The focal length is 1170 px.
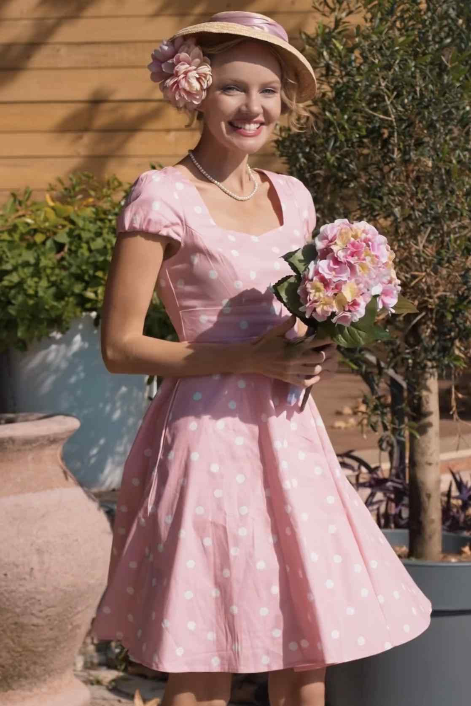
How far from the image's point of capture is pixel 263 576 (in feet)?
8.00

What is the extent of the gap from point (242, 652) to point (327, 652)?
0.58 feet

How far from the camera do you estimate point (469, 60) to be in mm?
3596

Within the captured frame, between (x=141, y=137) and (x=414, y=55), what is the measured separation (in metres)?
2.74

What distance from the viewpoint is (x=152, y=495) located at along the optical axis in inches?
100

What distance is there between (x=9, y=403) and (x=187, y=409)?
315 centimetres

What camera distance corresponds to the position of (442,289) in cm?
348

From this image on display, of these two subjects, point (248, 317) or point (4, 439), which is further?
point (4, 439)

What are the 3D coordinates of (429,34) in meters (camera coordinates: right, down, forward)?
(0.58, -0.96, 3.50)

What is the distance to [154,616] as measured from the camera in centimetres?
244

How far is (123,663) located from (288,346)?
7.02 feet

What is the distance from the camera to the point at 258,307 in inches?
102

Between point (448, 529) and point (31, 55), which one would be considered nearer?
point (448, 529)

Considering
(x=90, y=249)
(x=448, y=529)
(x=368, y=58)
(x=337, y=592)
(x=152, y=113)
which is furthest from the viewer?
(x=152, y=113)

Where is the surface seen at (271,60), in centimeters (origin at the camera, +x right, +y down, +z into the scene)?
(8, -66, 262)

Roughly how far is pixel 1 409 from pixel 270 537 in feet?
11.3

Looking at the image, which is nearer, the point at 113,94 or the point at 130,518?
the point at 130,518

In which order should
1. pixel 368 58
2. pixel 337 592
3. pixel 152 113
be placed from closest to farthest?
pixel 337 592
pixel 368 58
pixel 152 113

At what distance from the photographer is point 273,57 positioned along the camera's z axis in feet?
8.61

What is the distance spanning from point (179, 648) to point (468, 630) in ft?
4.27

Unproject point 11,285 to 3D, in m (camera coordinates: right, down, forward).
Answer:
(-0.96, -0.29, 5.02)

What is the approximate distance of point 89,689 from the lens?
400 cm

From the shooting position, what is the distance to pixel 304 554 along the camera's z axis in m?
2.43
